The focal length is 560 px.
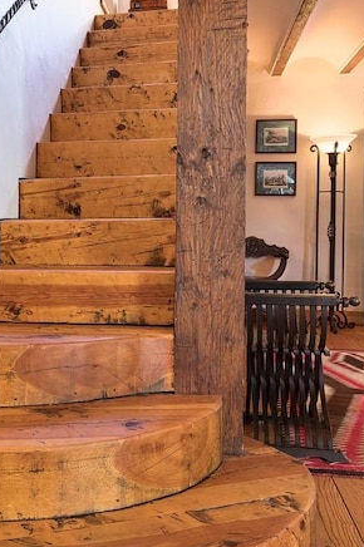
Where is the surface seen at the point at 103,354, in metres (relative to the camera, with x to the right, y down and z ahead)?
(-0.23, 0.23, 1.65)

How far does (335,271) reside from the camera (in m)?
4.95

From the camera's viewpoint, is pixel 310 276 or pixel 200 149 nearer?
pixel 200 149

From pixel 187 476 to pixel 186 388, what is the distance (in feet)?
0.90

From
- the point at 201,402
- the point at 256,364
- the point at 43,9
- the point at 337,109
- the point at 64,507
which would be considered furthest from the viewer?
the point at 337,109

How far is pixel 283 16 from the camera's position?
3812 millimetres

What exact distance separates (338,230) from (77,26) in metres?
2.78

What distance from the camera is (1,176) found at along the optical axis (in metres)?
2.28

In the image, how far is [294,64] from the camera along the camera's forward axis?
16.1ft

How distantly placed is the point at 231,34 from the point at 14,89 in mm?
1228

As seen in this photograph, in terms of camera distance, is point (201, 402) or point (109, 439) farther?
point (201, 402)

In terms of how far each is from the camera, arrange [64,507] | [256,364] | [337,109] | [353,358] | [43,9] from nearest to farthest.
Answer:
1. [64,507]
2. [256,364]
3. [43,9]
4. [353,358]
5. [337,109]

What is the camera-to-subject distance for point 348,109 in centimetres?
494

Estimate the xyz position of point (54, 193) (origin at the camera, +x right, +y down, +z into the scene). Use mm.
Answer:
(-565, -357, 2461)

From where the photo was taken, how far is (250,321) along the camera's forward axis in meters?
2.28

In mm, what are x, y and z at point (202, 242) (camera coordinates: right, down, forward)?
(59, -93, 1635)

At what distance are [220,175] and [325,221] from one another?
3.58 m

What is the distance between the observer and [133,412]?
5.05 feet

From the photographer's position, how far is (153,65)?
10.4 feet

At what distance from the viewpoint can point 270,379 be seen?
2.37m

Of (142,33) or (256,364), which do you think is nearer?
(256,364)

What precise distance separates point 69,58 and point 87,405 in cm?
244

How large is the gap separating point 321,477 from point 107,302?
0.97 metres
